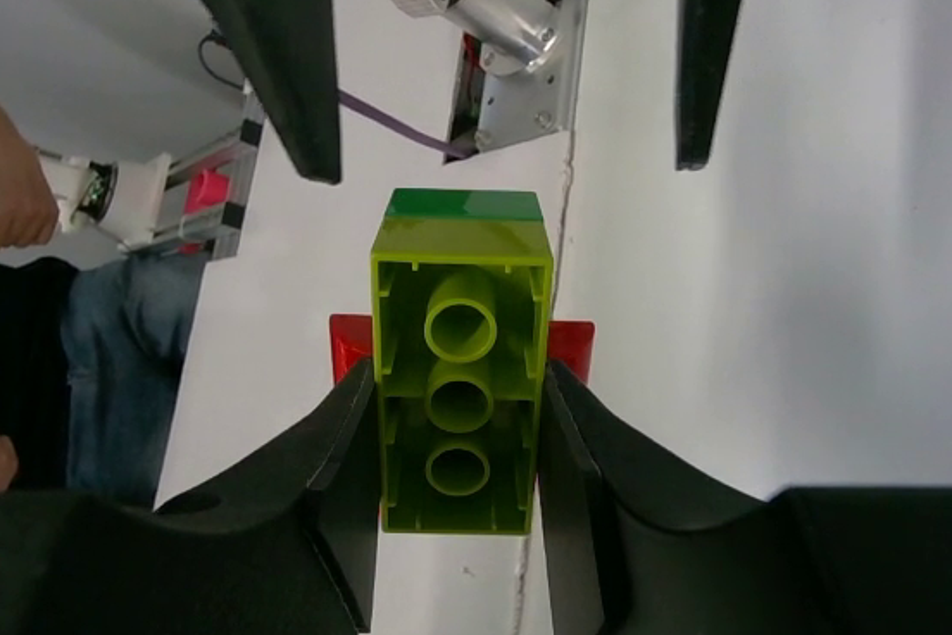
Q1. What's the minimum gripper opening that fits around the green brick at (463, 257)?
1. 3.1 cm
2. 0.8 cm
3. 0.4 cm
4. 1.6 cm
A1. 1.

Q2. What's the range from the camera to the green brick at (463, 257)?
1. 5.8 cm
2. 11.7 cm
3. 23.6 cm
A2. 2.

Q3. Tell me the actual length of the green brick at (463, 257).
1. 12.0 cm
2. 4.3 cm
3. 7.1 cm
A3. 3.

